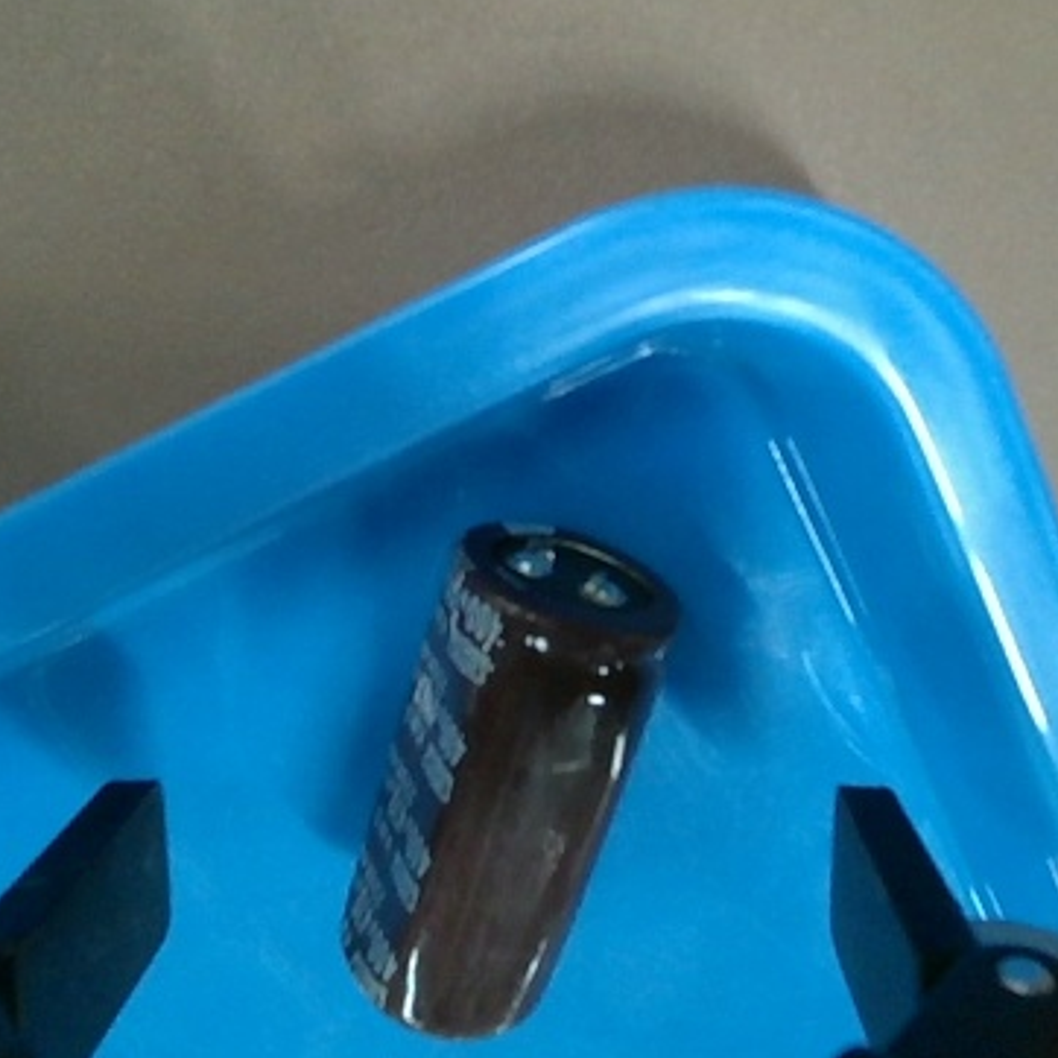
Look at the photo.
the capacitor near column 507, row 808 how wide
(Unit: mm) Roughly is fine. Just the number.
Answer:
30
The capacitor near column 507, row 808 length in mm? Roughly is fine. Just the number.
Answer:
66
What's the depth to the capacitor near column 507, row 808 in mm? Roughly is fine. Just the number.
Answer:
134
